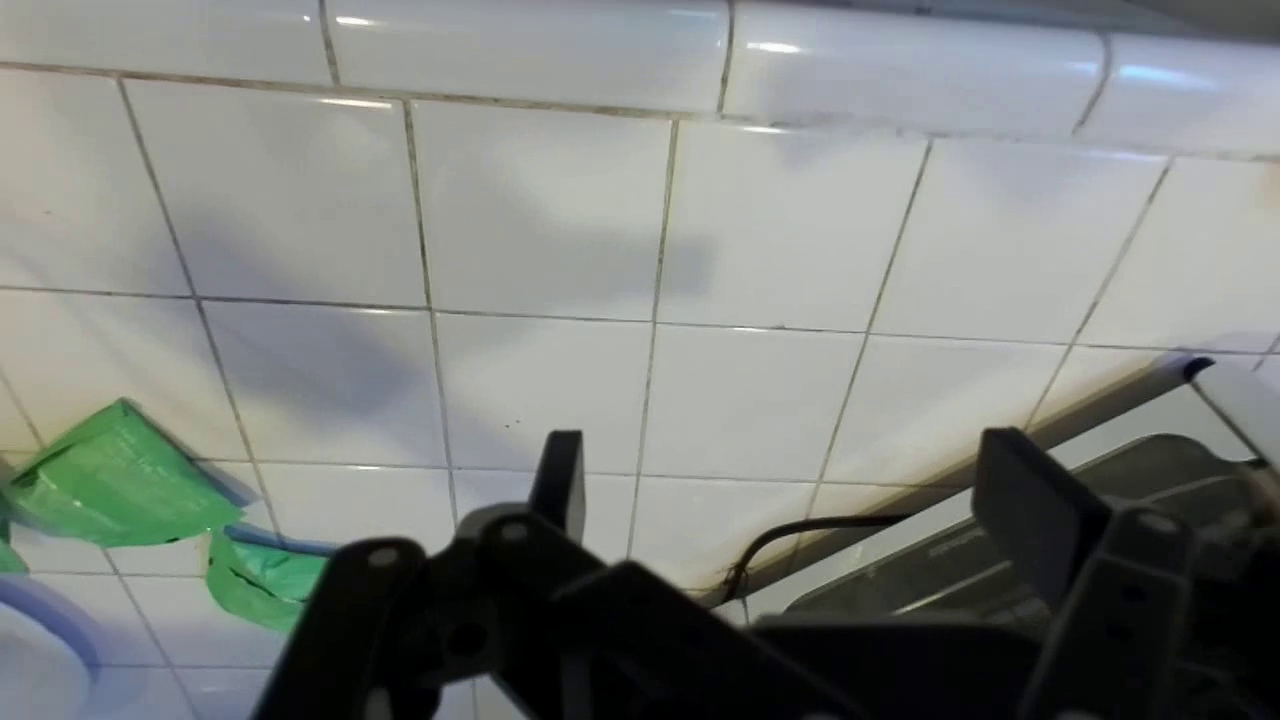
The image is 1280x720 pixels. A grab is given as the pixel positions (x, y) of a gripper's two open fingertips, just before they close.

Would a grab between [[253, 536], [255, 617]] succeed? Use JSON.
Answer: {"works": true}

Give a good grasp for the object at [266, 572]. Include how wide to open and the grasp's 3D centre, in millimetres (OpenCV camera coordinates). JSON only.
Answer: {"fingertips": [[203, 560], [314, 595]], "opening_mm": 72, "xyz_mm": [-253, 141, 483]}

